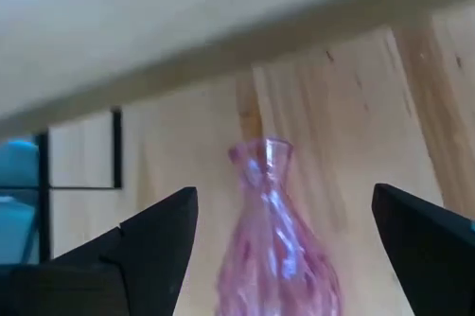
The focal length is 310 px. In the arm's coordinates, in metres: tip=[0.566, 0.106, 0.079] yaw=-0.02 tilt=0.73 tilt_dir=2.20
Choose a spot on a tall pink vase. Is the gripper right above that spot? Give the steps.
Tall pink vase: pixel (276, 282)
Where the gripper would land: (338, 201)
Error right in the picture ≈ -0.036 m
Error up in the picture ≈ -0.046 m
Picture right, in the arm's axes = (cos(yaw), sin(yaw)) = (cos(-0.02), sin(-0.02)) = (1.000, -0.020)
Picture up, in the arm's axes = (-sin(yaw), cos(yaw)) = (0.020, 1.000)
Move = error right × picture right + error up × picture up = -0.036 × (1.000, -0.020) + (-0.046) × (0.020, 1.000) = (-0.037, -0.045) m
Target = tip + move = (0.566, 0.106) + (-0.037, -0.045) = (0.529, 0.061) m
Distance to move = √((-0.037)² + (-0.045)²) = 0.058 m
Lined up (within 0.02 m)? 0.058 ≥ 0.02, so no
